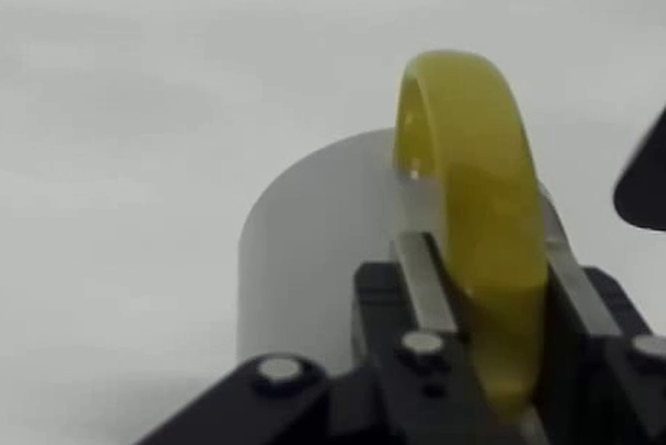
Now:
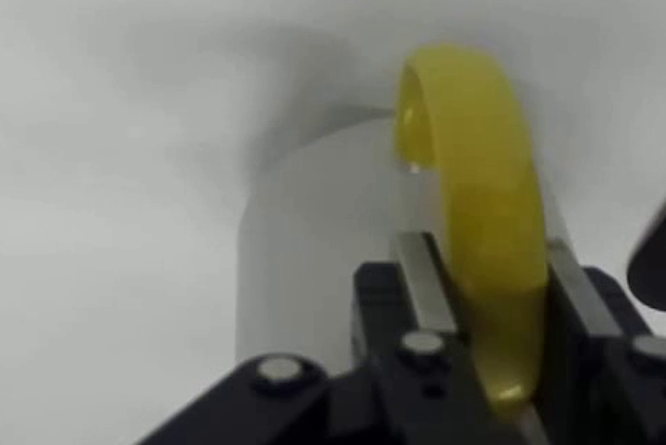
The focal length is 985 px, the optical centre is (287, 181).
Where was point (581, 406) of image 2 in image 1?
on the gripper
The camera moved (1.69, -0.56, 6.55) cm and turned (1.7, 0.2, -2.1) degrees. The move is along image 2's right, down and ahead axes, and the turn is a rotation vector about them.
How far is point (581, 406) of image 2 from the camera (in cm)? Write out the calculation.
Match in image 1: it moves with the camera, so can't triangulate
Depth ≈ 13.6 cm
